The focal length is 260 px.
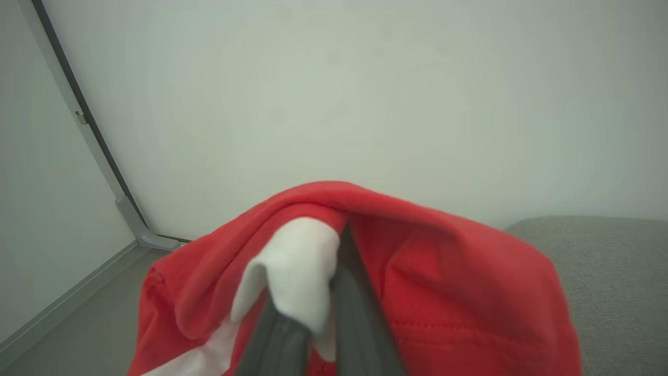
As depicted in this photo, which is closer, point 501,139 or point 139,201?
point 501,139

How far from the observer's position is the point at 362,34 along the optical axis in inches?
15.80

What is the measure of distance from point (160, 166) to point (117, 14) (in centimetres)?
36.0

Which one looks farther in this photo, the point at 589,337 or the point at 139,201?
the point at 139,201

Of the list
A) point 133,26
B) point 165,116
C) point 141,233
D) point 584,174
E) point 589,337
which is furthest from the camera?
point 141,233

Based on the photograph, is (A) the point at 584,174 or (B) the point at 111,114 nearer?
(A) the point at 584,174

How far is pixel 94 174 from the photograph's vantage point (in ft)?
2.306

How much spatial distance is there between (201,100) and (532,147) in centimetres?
64.9

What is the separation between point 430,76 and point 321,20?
7.87 inches

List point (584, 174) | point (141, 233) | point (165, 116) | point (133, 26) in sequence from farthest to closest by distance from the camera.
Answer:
point (141, 233)
point (165, 116)
point (133, 26)
point (584, 174)

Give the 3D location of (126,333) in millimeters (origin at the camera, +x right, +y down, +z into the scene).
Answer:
(-543, 322, 636)

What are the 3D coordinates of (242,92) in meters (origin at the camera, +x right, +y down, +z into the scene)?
(-0.190, -0.240, 0.520)

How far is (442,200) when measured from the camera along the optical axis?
0.499 metres

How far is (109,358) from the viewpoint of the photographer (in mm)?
583

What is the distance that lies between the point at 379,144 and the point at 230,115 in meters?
0.334

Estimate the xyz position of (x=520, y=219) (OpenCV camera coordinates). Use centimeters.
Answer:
(34.2, 1.9, 46.4)

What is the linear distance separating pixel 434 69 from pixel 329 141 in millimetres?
223

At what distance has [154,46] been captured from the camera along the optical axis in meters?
0.524

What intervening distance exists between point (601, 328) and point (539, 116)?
0.299 meters

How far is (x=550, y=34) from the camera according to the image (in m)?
0.326

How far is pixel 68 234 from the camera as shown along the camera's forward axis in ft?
2.159

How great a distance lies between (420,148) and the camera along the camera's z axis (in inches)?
18.23

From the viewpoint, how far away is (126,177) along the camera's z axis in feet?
2.572
